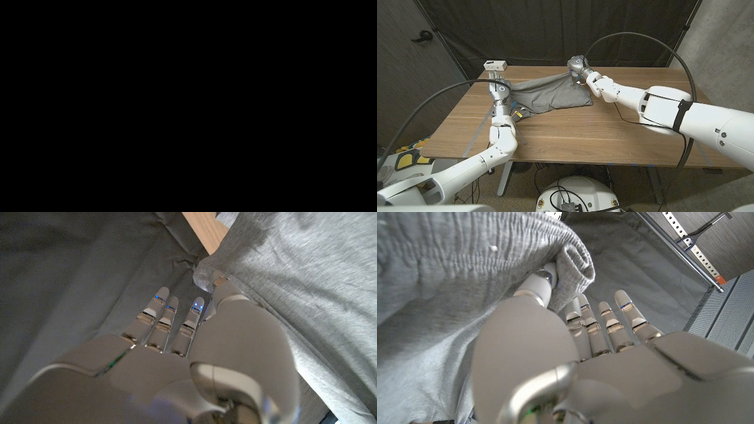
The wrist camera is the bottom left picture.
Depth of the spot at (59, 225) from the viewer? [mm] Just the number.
230
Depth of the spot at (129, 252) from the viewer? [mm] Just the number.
287
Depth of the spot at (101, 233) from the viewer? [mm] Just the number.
256
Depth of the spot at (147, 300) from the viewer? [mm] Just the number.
342
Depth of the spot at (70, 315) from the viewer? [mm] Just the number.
284
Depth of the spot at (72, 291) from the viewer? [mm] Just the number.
270
